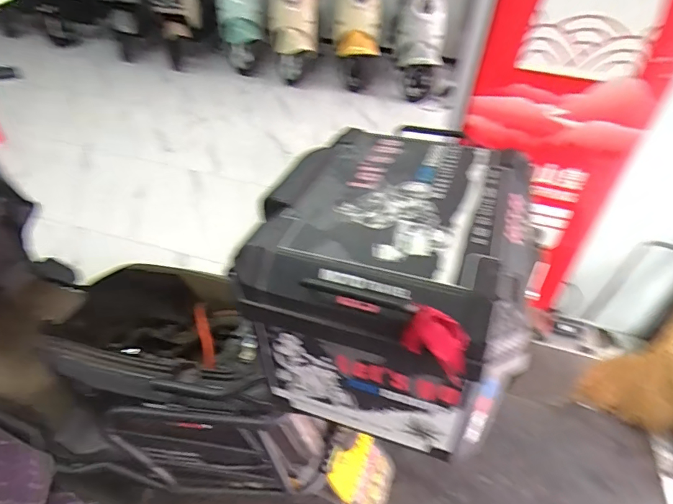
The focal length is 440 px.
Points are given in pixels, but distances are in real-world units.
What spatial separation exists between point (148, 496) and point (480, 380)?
4.216 ft

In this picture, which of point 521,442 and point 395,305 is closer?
point 395,305

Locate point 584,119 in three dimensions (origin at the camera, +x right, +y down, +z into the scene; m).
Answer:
(0.820, -0.438, 1.467)

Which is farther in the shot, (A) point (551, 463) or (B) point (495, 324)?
(A) point (551, 463)

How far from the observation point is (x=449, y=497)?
145.1cm

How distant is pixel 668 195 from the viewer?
1.586m

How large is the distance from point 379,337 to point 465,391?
0.120 metres

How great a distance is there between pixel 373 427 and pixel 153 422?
50.0 cm

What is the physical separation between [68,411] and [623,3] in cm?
188.5

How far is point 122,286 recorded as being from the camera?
46.83 inches

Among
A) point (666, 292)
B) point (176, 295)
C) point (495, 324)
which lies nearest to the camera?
point (495, 324)

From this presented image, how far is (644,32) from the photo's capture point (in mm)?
1281

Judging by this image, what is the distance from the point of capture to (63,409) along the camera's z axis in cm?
115.5

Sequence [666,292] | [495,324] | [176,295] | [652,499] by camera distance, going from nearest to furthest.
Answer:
1. [495,324]
2. [176,295]
3. [652,499]
4. [666,292]

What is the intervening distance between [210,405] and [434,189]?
0.591 m

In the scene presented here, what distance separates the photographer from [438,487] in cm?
145.7

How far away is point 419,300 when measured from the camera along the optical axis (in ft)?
1.570

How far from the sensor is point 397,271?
1.661 ft

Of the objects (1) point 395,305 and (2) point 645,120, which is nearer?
(1) point 395,305

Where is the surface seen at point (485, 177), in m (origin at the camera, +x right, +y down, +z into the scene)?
(0.221, -0.111, 0.659)

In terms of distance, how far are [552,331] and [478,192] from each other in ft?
3.912

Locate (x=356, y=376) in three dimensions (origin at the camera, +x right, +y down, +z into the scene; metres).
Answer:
(0.026, 0.161, 0.573)

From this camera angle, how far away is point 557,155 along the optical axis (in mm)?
1570
